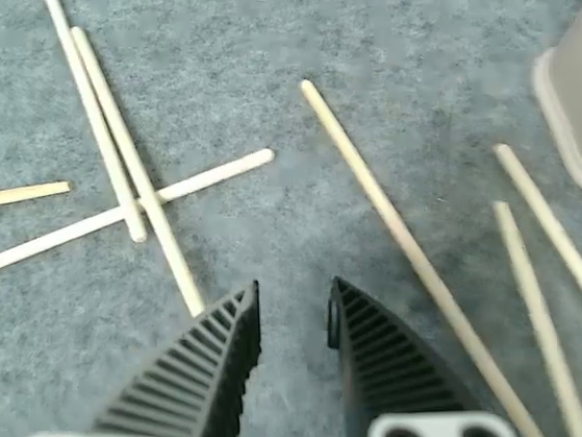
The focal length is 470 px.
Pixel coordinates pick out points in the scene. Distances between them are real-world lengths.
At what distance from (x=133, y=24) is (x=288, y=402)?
0.184m

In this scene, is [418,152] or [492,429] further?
[418,152]

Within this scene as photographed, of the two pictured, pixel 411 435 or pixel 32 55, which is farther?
pixel 32 55

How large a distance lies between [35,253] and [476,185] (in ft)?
0.582

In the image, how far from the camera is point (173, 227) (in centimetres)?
19.0

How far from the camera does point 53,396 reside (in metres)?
0.175

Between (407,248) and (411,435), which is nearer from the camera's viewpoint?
(411,435)

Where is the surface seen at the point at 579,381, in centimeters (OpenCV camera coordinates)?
(9.6, 5.4, 15.5)

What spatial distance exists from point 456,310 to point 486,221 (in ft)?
0.120

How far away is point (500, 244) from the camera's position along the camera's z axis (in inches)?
6.77

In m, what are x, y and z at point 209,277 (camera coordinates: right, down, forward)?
(-0.031, 0.023, 0.182)

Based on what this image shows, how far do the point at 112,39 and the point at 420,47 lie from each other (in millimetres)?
143

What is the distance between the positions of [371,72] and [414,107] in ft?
0.084

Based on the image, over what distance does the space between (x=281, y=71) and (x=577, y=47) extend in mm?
115

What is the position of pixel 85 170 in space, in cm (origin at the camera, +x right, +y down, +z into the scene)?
(-8.7, -2.0, 20.4)

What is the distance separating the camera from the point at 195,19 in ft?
0.736

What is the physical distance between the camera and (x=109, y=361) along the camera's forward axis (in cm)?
17.7

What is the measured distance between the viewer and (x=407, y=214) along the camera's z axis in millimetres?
180

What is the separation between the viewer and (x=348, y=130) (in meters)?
0.195

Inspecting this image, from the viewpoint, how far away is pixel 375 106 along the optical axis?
19.7 centimetres

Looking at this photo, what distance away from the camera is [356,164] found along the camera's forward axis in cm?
18.5
